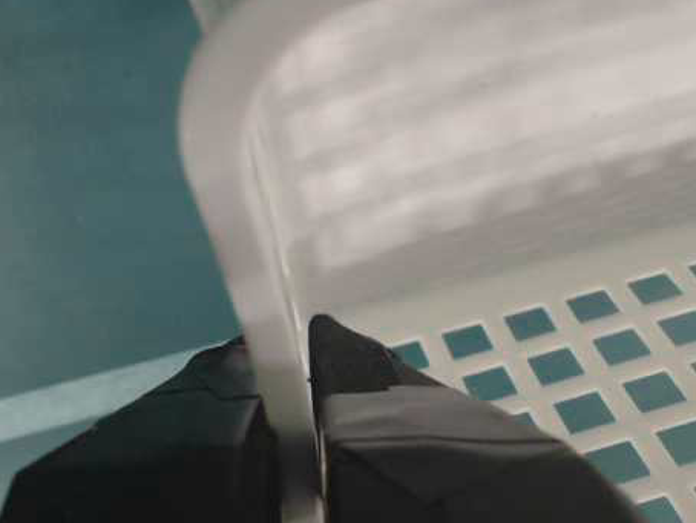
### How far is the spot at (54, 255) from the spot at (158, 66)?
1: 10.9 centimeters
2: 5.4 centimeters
2

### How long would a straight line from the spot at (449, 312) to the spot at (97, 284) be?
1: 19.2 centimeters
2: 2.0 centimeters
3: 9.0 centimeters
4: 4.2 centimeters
3

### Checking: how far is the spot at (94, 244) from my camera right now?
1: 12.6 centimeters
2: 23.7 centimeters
2

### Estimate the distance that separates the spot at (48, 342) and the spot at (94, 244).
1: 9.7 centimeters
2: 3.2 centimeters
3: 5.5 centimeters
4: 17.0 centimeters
2

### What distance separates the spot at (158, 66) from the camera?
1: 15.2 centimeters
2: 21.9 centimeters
2

